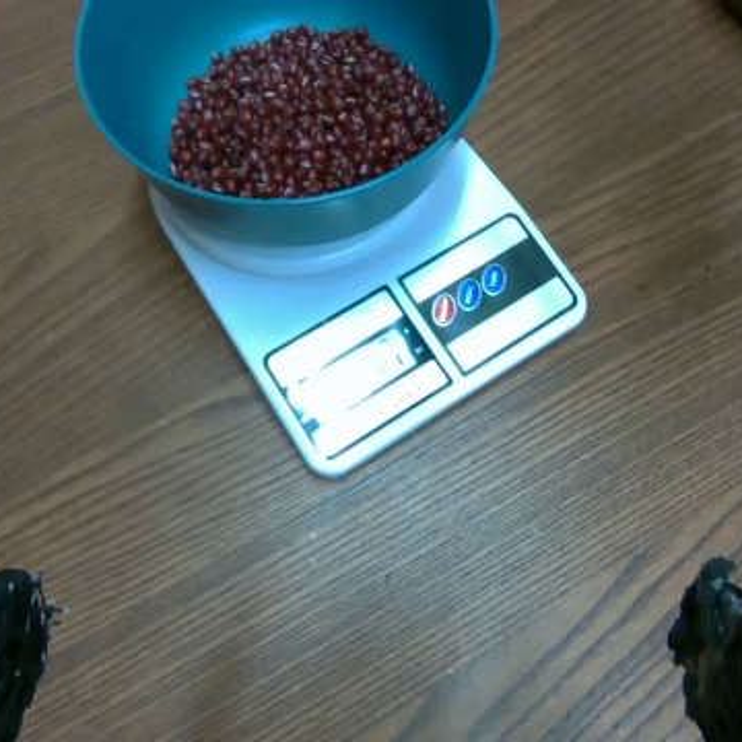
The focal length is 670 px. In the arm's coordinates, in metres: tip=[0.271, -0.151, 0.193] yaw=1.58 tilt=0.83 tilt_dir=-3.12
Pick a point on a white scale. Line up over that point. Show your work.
White scale: at (380, 320)
Where the gripper would land: (377, 631)
Offset right in the image ≈ 0.001 m
Offset up in the image ≈ 0.133 m
Image right, in the arm's axes = (cos(yaw), sin(yaw)) = (cos(1.58), sin(1.58)) = (-0.009, 1.000)
Image up, in the arm's axes = (-sin(yaw), cos(yaw)) = (-1.000, -0.009)
Move = offset right * image right + offset up * image up = 0.001 * (-0.009, 1.000) + 0.133 * (-1.000, -0.009) = (-0.133, 0.000) m
Target = tip + move = (0.271, -0.151) + (-0.133, 0.000) = (0.138, -0.151) m
Distance to move = sqrt((-0.133)^2 + 0.000^2) = 0.133 m
Lined up before the move (within 0.02 m)? 0.133 >= 0.02, so no
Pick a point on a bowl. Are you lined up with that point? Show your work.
Bowl: at (147, 40)
Where the gripper would land: (377, 631)
Offset right in the image ≈ -0.103 m
Offset up in the image ≈ 0.243 m
Image right, in the arm's axes = (cos(yaw), sin(yaw)) = (cos(1.58), sin(1.58)) = (-0.009, 1.000)
Image up, in the arm's axes = (-sin(yaw), cos(yaw)) = (-1.000, -0.009)
Move = offset right * image right + offset up * image up = -0.103 * (-0.009, 1.000) + 0.243 * (-1.000, -0.009) = (-0.242, -0.105) m
Target = tip + move = (0.271, -0.151) + (-0.242, -0.105) = (0.029, -0.256) m
Distance to move = sqrt((-0.242)^2 + (-0.105)^2) = 0.264 m
Lined up (within 0.02 m)? 0.264 >= 0.02, so no
